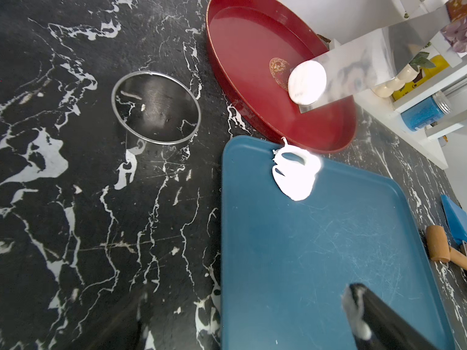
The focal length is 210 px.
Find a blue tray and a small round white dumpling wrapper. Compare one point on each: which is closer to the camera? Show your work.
Blue tray: pixel (313, 254), depth ≈ 24.4 cm
Small round white dumpling wrapper: pixel (307, 83), depth ≈ 32.6 cm
Depths: 24.4 < 32.6
Closer to the camera: blue tray
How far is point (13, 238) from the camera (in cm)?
13.1
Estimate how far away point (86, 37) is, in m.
0.203
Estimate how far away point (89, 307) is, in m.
0.137
